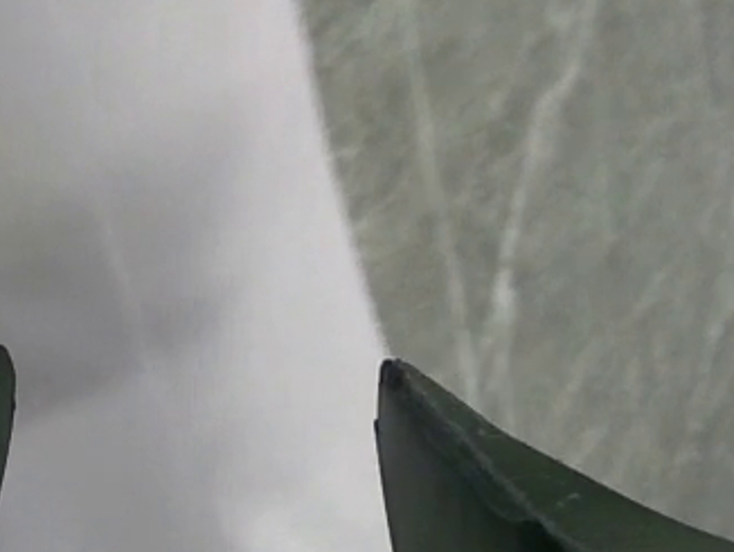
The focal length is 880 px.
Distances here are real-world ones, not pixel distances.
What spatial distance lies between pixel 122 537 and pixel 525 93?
8.40 inches

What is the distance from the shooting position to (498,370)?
12.48 inches

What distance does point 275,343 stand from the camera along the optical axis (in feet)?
0.77

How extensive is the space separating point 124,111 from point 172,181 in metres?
0.02

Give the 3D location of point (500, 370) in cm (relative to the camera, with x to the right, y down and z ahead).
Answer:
(4.6, 3.3, 31.8)

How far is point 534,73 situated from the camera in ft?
1.09

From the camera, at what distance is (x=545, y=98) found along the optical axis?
1.113 ft

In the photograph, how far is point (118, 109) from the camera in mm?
196

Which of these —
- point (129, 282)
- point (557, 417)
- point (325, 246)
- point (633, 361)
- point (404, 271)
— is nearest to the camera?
point (129, 282)

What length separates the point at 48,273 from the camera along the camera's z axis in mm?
183

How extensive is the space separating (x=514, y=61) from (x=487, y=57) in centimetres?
1.7

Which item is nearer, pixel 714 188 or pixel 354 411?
pixel 354 411

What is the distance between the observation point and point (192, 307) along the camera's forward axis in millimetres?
213

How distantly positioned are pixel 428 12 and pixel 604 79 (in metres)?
0.12

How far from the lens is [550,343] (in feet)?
1.13

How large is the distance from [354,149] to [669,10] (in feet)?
0.76

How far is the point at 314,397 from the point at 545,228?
133mm

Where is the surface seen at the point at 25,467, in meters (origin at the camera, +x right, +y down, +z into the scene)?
(-0.072, 0.041, 0.179)

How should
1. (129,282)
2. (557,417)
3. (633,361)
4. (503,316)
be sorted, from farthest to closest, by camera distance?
1. (633,361)
2. (557,417)
3. (503,316)
4. (129,282)

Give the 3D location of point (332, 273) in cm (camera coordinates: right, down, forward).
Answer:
(-1.0, -0.1, 25.2)

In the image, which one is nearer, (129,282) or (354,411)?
(129,282)

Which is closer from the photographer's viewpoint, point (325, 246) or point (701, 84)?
point (325, 246)

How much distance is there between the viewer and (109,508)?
19.5 centimetres
